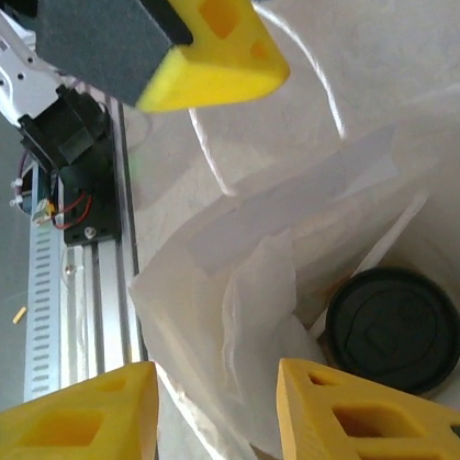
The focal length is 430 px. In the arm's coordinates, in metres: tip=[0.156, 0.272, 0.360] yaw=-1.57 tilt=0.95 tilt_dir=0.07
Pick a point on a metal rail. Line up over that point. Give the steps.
Metal rail: at (73, 276)
Where the gripper would land: (243, 420)
Gap right in the picture ≈ -0.205 m
Gap up in the picture ≈ 0.172 m
Picture right, in the arm's axes = (cos(yaw), sin(yaw)) = (cos(-1.57), sin(-1.57)) = (0.001, -1.000)
Picture up, in the arm's axes = (-sin(yaw), cos(yaw)) = (1.000, 0.001)
Move = gap right · picture right + gap up · picture up = -0.205 · (0.001, -1.000) + 0.172 · (1.000, 0.001) = (0.172, 0.205) m
New position = tip + move = (0.156, 0.272) + (0.172, 0.205) = (0.328, 0.477) m
Length of the move = √(0.172² + 0.205²) = 0.268 m
Lined up before moving (within 0.02 m)? 0.268 ≥ 0.02, so no
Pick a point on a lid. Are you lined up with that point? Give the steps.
Lid: at (395, 329)
Where the gripper would land: (243, 420)
Gap right in the picture ≈ 0.101 m
Gap up in the picture ≈ 0.059 m
Picture right, in the arm's axes = (cos(yaw), sin(yaw)) = (cos(-1.57), sin(-1.57)) = (0.001, -1.000)
Picture up, in the arm's axes = (-sin(yaw), cos(yaw)) = (1.000, 0.001)
Move = gap right · picture right + gap up · picture up = 0.101 · (0.001, -1.000) + 0.059 · (1.000, 0.001) = (0.059, -0.101) m
New position = tip + move = (0.156, 0.272) + (0.059, -0.101) = (0.215, 0.171) m
Length of the move = √(0.059² + (-0.101)²) = 0.117 m
Lined up (within 0.02 m)? 0.117 ≥ 0.02, so no
